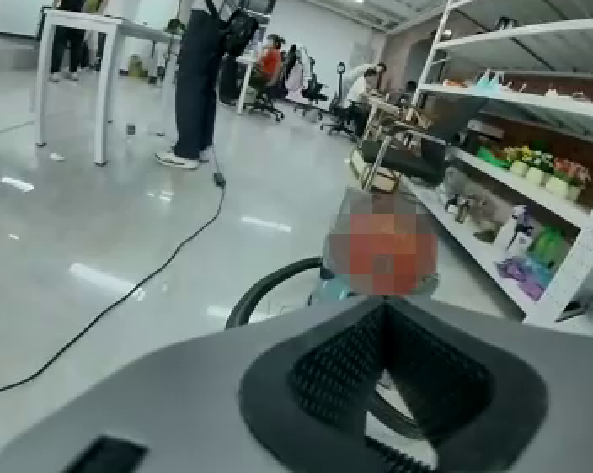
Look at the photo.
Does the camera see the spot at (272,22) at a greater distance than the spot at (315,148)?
Yes.
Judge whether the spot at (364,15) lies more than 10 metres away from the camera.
No.
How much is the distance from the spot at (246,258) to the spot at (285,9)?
5.87 metres.
